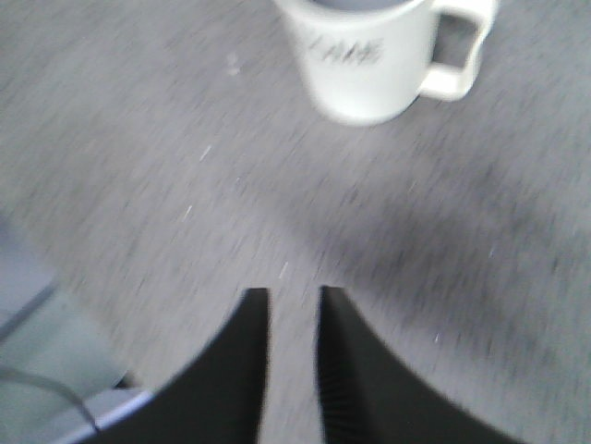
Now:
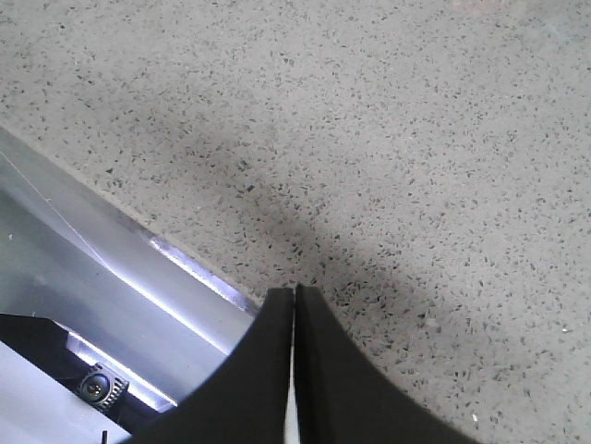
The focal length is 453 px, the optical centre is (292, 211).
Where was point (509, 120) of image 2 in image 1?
out of view
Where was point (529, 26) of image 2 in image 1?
out of view
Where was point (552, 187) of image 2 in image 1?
out of view
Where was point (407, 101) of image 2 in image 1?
out of view
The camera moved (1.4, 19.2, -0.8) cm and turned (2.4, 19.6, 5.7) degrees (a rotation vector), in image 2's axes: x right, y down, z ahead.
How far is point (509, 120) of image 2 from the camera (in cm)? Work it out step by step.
Same point in image 1: out of view, so can't triangulate
Depth by eye: about 25.4 cm
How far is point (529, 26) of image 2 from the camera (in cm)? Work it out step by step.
Same point in image 1: out of view, so can't triangulate
Depth by eye: about 28.6 cm
